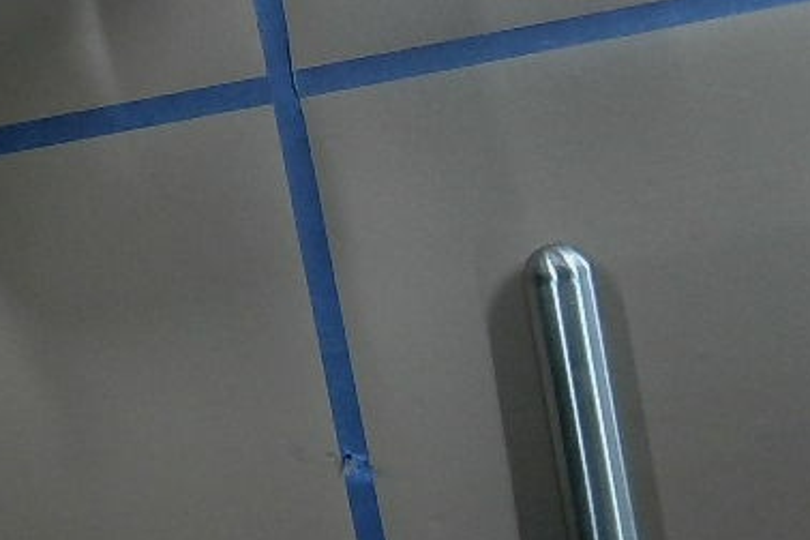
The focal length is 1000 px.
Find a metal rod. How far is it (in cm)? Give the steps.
Location: (566, 318)
Edge pixels: (575, 505), (632, 494)
Size in pixels = sqrt((632 - 575)^2 + (505 - 494)^2) = 58 px
Actual size: about 1.9 cm
Distance = focal length * actual size / size in pixels = 1000 * 1.9 / 58 = 32.8 cm
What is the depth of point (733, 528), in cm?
34.7
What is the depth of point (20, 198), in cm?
34.4
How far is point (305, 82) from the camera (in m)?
0.345
